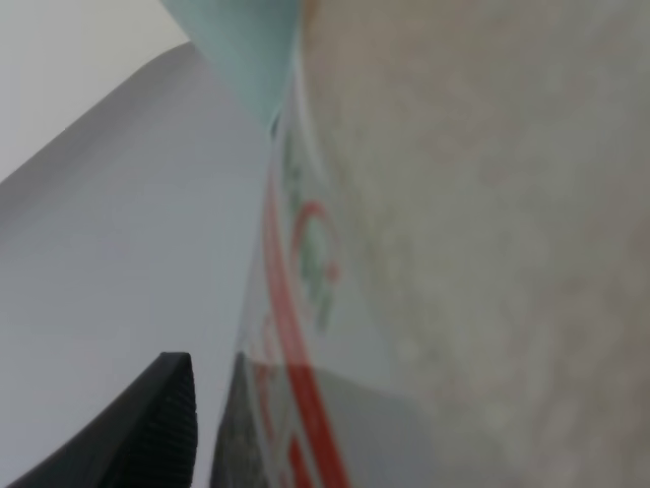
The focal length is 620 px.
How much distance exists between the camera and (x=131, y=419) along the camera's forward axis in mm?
90

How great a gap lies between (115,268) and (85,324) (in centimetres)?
3.9

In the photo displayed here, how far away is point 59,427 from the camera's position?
377 millimetres

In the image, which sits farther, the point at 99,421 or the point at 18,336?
the point at 18,336

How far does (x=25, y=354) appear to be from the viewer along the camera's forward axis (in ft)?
1.282

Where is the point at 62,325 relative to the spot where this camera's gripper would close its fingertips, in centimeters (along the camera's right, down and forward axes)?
(-17.0, 2.1, 27.5)

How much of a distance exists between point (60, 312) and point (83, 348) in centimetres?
2.8

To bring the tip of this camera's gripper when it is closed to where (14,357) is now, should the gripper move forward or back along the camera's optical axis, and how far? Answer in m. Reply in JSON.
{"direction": "forward", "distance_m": 0.270}

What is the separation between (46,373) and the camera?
0.389 m

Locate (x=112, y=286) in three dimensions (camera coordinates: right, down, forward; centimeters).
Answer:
(-13.7, 2.6, 39.7)

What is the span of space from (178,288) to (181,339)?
3.2 cm

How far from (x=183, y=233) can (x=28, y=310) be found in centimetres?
10.7

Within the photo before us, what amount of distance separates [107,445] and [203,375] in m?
0.300

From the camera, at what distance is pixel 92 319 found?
1.297 ft

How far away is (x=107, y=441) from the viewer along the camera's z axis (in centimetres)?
8.4

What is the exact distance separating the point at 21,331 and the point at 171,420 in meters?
0.338

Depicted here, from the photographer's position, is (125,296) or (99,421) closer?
(99,421)

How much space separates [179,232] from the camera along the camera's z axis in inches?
15.66

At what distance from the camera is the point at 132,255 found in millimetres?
398

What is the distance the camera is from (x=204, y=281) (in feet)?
1.283

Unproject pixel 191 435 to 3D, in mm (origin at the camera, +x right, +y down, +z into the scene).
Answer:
(-25, 35, 115)

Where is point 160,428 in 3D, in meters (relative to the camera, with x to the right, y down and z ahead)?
(-0.025, 0.028, 0.095)

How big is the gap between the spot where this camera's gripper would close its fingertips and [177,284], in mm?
291
